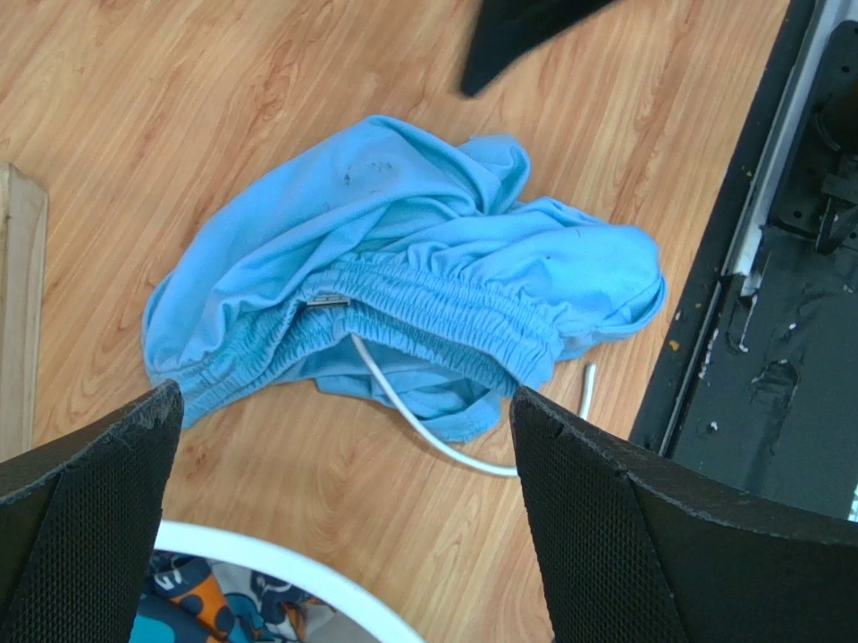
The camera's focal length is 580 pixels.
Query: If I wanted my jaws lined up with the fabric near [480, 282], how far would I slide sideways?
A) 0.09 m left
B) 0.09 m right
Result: B
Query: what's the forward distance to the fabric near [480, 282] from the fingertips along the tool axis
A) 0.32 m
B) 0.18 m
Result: B
